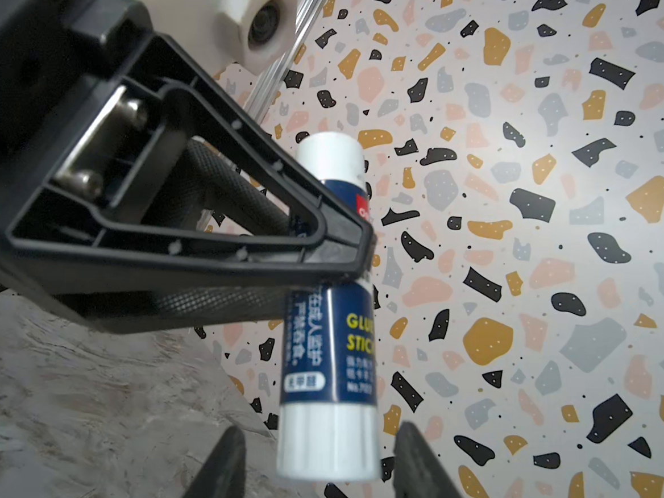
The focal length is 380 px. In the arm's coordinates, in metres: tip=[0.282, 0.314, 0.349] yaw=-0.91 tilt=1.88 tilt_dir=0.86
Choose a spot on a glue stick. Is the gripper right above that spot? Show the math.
Glue stick: at (330, 348)
Spot straight below the gripper: (316, 443)
Offset right in the image ≈ -0.008 m, ignoring height (the point only appears right of the landing spot because of the viewpoint)
Offset up in the image ≈ 0.001 m
Image right, in the arm's axes = (cos(yaw), sin(yaw)) = (cos(-0.91), sin(-0.91)) = (0.614, -0.790)
Image up, in the arm's axes = (-sin(yaw), cos(yaw)) = (0.790, 0.614)
Move = offset right · image right + offset up · image up = -0.008 · (0.614, -0.790) + 0.001 · (0.790, 0.614) = (-0.004, 0.007) m
Target = tip + move = (0.282, 0.314) + (-0.004, 0.007) = (0.278, 0.321) m
Distance to move = √((-0.004)² + 0.007²) = 0.008 m
Lined up (within 0.02 m)? 0.008 < 0.02, so yes
